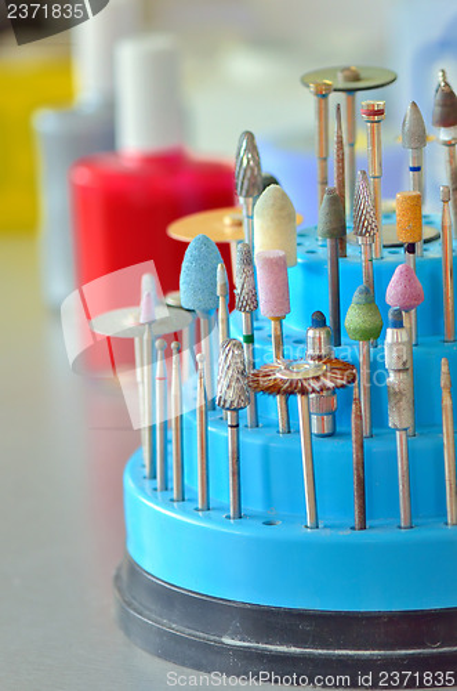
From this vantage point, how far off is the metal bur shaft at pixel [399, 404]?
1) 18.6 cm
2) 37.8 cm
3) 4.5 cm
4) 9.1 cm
2)
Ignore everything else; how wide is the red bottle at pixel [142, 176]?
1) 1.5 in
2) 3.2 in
1)
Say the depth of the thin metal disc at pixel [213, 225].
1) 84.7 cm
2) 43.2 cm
2)
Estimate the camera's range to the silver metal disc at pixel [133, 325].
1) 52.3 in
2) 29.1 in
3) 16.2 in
3)
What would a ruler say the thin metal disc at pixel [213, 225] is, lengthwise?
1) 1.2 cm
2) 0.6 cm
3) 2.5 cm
3)
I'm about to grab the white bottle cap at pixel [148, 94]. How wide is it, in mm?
16 mm
